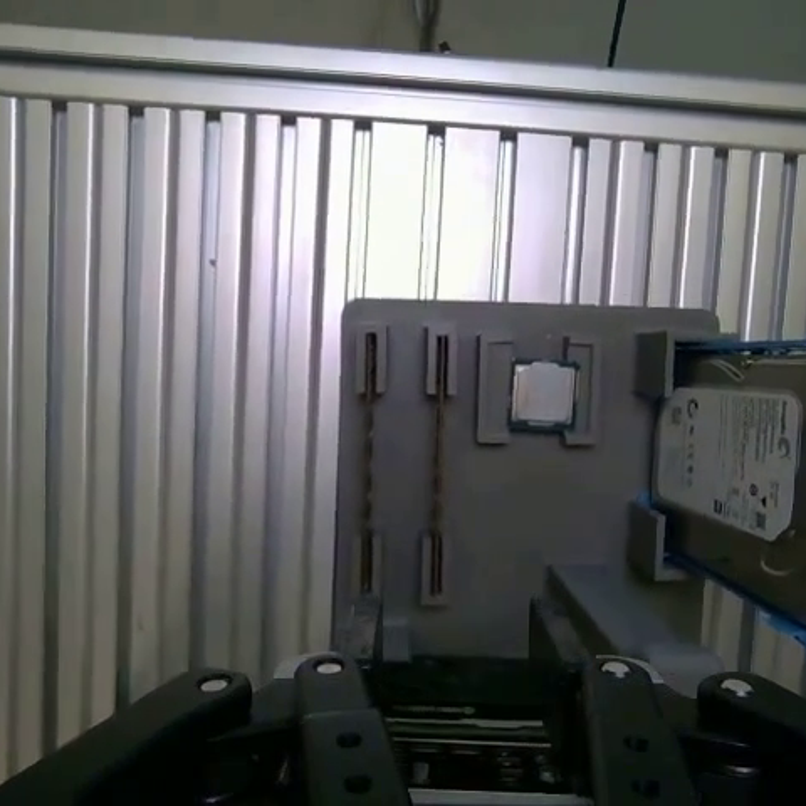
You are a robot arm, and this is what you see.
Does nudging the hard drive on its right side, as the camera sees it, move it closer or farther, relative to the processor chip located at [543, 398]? closer
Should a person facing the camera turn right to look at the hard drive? no
